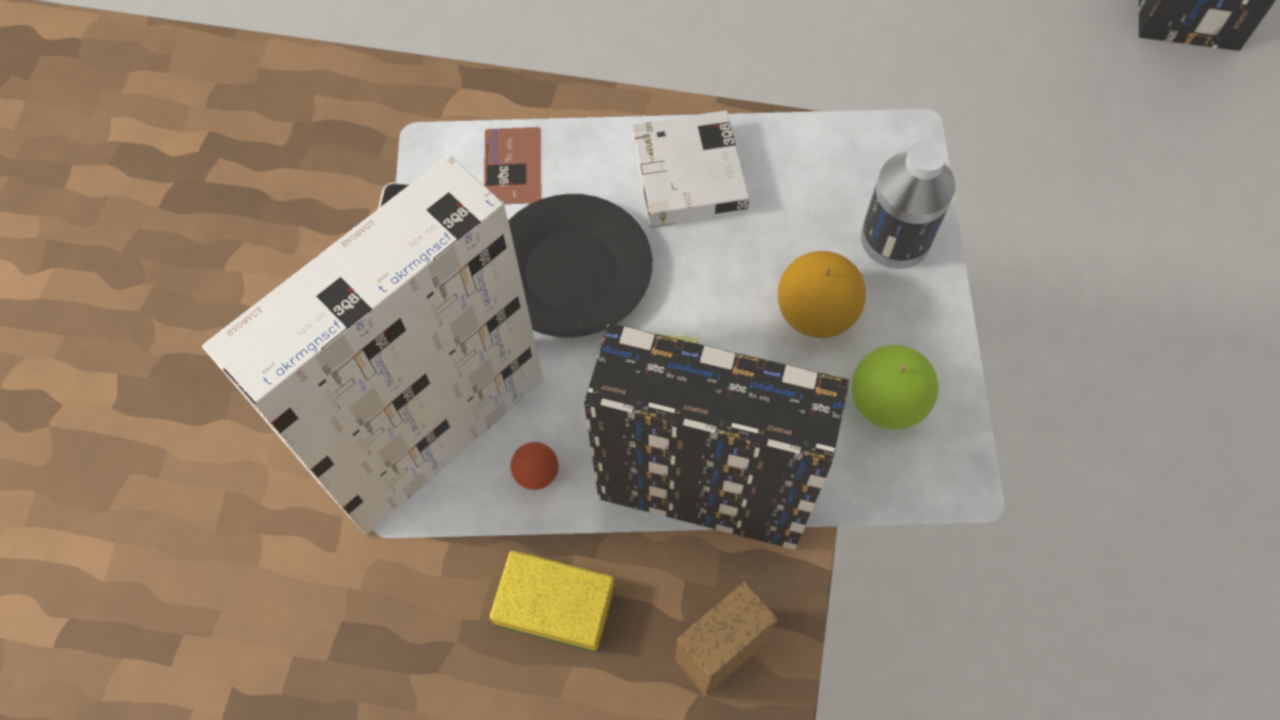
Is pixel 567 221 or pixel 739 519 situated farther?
pixel 567 221

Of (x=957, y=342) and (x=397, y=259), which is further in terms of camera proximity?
(x=957, y=342)

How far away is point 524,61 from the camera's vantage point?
2.295 m

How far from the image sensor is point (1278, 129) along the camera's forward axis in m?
2.206

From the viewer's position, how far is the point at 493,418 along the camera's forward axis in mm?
957

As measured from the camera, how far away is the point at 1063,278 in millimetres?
2076

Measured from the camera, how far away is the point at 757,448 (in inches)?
29.00

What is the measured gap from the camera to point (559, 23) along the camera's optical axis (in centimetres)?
233.4

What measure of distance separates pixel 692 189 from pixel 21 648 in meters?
0.672

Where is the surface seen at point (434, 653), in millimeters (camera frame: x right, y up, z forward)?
(-161, -230, 889)

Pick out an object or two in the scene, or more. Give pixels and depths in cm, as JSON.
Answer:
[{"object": "bottle", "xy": [908, 206], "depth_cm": 94.0}, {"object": "sponge", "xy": [553, 601], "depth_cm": 87.5}]

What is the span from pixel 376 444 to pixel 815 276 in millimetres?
382

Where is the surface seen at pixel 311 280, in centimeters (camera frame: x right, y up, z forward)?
(-20.3, 4.9, 70.2)

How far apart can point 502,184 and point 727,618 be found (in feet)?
1.558

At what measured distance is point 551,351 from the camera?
995 millimetres

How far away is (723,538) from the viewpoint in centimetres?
92.4

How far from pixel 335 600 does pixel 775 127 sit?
58.9 centimetres

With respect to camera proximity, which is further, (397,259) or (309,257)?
(309,257)
